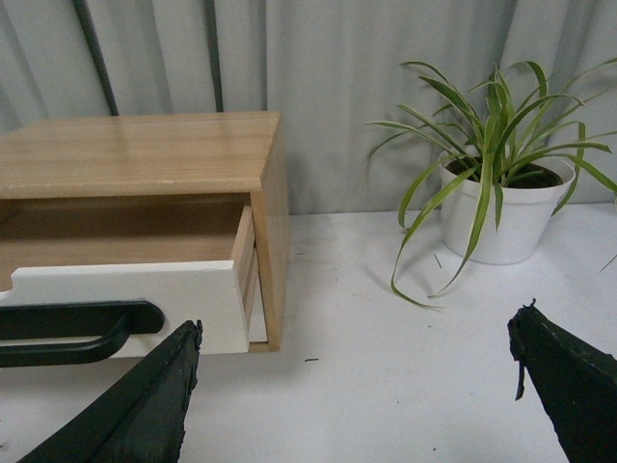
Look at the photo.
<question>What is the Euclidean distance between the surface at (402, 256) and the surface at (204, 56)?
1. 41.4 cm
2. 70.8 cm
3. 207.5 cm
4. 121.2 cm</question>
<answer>1</answer>
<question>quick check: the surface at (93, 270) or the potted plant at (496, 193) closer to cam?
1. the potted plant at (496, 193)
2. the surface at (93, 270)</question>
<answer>2</answer>
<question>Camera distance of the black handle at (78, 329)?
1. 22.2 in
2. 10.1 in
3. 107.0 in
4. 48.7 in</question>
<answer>2</answer>
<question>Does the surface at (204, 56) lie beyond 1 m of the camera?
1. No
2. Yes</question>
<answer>1</answer>
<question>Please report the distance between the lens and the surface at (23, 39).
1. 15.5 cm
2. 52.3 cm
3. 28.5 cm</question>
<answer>2</answer>
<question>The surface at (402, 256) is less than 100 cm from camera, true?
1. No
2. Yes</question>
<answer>2</answer>
